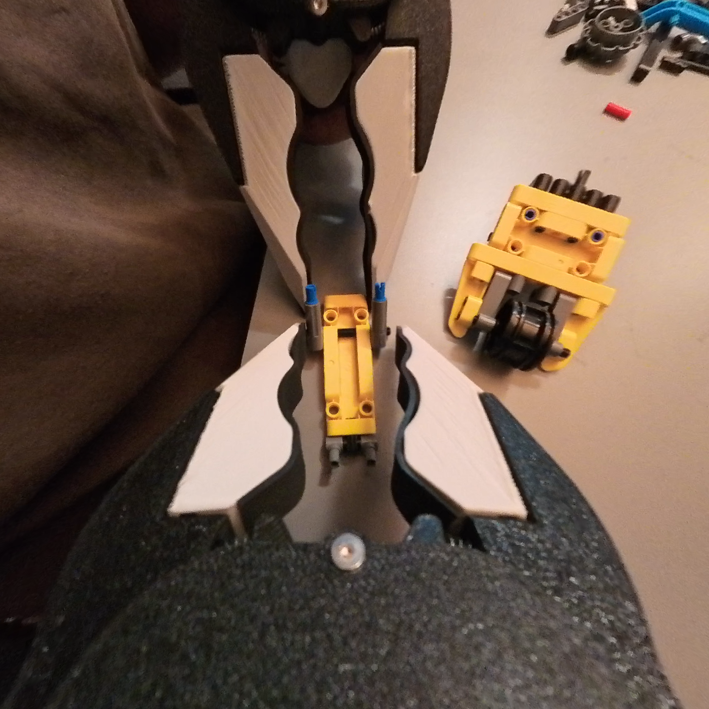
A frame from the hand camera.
**Question:** Work out how far the surface at (416, 457) is from the camera's viewpoint.
**Answer:** 7.3 centimeters

**Question:** Now find how far the surface at (261, 2) is from the surface at (622, 73).
**Answer:** 27.1 centimeters

**Question:** Estimate depth: the surface at (52, 258).
**Answer:** 9.9 centimeters

**Question:** depth from camera for the surface at (622, 73)
**Answer:** 22.3 centimeters

**Question:** If I'm looking through this camera, how far away is the surface at (306, 290)?
**Answer:** 14.7 centimeters

**Question:** Would you say the surface at (174, 14) sits under 30 centimeters away from the camera? Return a boolean.
**Answer:** true

**Question:** Give me the depth of the surface at (395, 388).
**Answer:** 15.6 centimeters

**Question:** please estimate depth for the surface at (261, 2)
**Answer:** 10.2 centimeters

